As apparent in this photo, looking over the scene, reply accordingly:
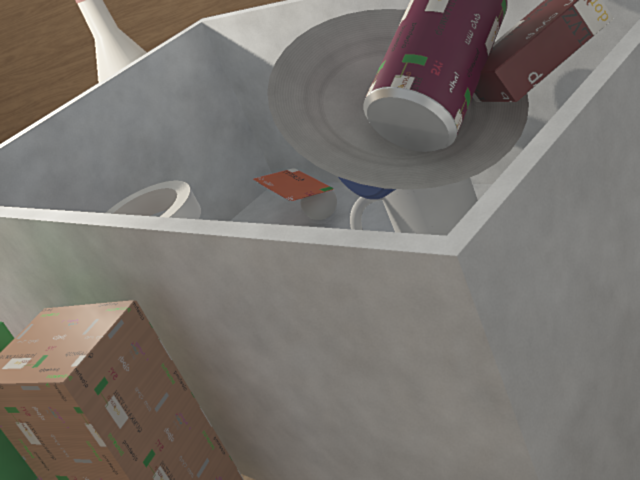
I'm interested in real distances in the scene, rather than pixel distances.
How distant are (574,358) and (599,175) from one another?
0.087 metres

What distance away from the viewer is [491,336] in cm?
32.8

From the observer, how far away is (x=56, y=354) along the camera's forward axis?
43.9 centimetres

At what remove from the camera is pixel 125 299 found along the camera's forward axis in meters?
0.531

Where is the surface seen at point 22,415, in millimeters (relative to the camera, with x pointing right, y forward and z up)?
(-163, 444, -96)

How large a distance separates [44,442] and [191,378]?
0.372 ft

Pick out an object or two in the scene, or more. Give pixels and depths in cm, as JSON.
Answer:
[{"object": "card", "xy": [293, 184], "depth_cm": 87.6}, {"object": "can", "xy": [432, 71], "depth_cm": 52.1}]

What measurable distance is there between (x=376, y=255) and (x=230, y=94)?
2.205 ft

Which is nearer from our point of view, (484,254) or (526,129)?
(484,254)

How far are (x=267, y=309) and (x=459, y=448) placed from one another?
4.65 inches

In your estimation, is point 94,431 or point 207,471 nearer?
point 94,431

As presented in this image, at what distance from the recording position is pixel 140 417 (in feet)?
1.484

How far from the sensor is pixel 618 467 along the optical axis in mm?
421

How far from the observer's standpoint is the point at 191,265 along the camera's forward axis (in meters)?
0.445

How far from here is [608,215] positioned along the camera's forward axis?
0.396 meters

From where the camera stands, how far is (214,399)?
21.20 inches

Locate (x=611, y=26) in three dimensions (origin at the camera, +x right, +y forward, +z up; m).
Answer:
(0.228, 0.635, 0.167)

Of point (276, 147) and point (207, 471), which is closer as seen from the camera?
point (207, 471)
